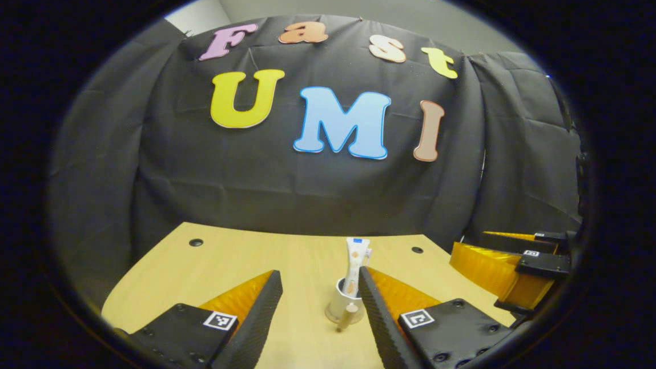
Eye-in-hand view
Q1. Who's farther from the camera here, the wooden desktop @ (292, 259) or the pale round coaster @ (331, 316)?
A1. the wooden desktop

Q2. Who's farther from the camera here, the spot at (468, 172) or the spot at (167, 248)?
A2. the spot at (468, 172)

Q3. Who's farther from the camera here, the spot at (423, 177) or the spot at (228, 173)?
A3. the spot at (423, 177)

Q4. Check whether the distance from the camera to the spot at (278, 160) exceeds 30 cm.
A4. yep

Q5. depth of the spot at (373, 139)
A5. around 76.2 cm

Q6. What is the Euclidean distance between the spot at (167, 248) and the pale round coaster @ (331, 316)?
A6. around 63.3 cm

Q7. I want to know how far the spot at (258, 191) is from the camera.
A7. around 72.8 cm

Q8. how far the spot at (468, 172) from the wooden desktop @ (292, 259)
A8. around 107.2 cm

